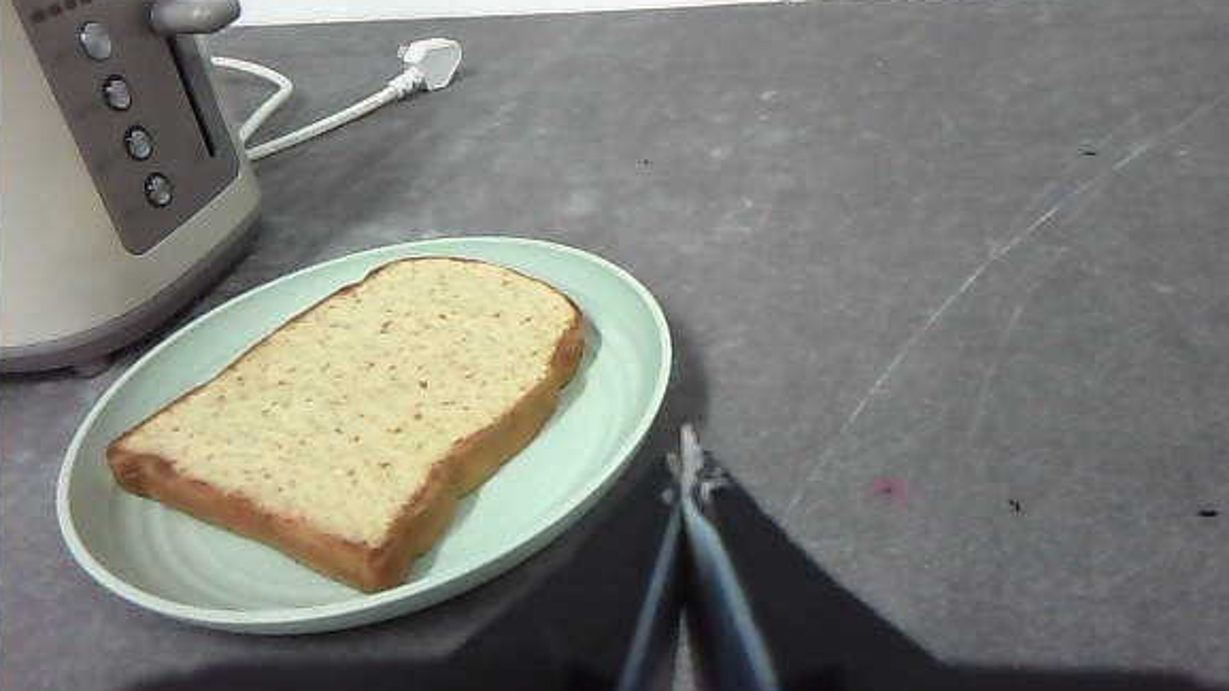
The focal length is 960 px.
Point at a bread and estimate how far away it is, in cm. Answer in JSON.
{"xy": [337, 443], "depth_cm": 30.9}
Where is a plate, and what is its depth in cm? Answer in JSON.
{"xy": [162, 560], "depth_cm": 29.4}
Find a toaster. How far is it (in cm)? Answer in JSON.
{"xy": [124, 194], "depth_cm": 37.9}
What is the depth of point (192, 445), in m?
0.311
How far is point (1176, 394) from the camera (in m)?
0.317
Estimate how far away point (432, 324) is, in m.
0.360
